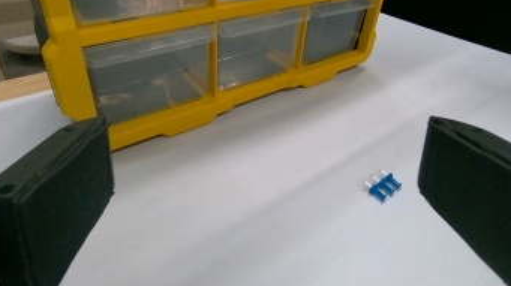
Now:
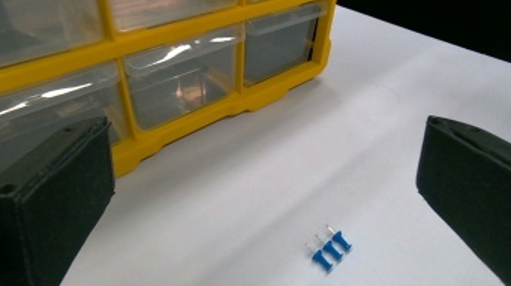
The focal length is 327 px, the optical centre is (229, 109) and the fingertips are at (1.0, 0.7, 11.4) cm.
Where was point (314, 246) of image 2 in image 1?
[370, 182]
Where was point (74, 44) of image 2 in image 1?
[185, 6]
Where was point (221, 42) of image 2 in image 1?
[290, 19]
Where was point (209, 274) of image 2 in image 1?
[283, 197]
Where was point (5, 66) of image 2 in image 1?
[138, 16]
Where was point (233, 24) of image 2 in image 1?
[301, 6]
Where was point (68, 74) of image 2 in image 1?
[179, 29]
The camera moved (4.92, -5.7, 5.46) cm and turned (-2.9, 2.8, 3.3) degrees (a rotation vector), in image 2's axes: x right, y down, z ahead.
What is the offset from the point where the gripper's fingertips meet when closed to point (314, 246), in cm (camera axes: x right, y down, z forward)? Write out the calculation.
Same point in image 1: (370, 182)
Lens distortion: small
Corrected for the turn = (370, 182) rotated by (2.9, -2.8, -3.3) degrees = (354, 156)
Shift in y = 156 − 246 = -90 px
Pixels from centre = 156 − 109 = 47 px
Depth = (focal length × move down − pixels from centre × move ahead) / shift = (327 × (-5.7) − 47 × 5.46) / (-90) = (-1863.9 − 256.62) / (-90) = -2120.52 / (-90) = 23.6 cm
Right of the camera = (x − centre x) × depth / focal length = (314 − 229) × 23.6 / 327 = 6.1 cm
Down from the camera = (y − centre y) × depth / focal length = (246 − 109) × 23.6 / 327 = 9.9 cm
From the fingertips = (right, down, depth) − fingertips = (6.1, 9.9, 23.6) − (1.0, 0.7, 11.4) = (5.1, 9.2, 12.2) cm
Would closing now pinch that exact spot? no
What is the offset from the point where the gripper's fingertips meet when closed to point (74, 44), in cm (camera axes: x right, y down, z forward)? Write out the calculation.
Same point in image 1: (185, 6)
Lens distortion: small
Corrected for the turn = (185, 6) rotated by (2.9, -2.8, -3.3) degrees = (161, -10)
Shift in x = 161 − 74 = 87 px
Pixels from centre = 161 − 229 = -68 px
Depth = (focal length × move right − pixels from centre × move ahead) / shift = (327 × 4.92 − (-68) × 5.46) / 87 = (1608.84 − (-371.28)) / 87 = 1980.12 / 87 = 22.8 cm
Right of the camera = (x − centre x) × depth / focal length = (74 − 229) × 22.8 / 327 = -10.8 cm
Down from the camera = (y − centre y) × depth / focal length = (44 − 109) × 22.8 / 327 = -4.5 cm
From the fingertips = (right, down, depth) − fingertips = (-10.8, -4.5, 22.8) − (1.0, 0.7, 11.4) = (-11.8, -5.2, 11.4) cm
Would closing now pinch that exact spot? no
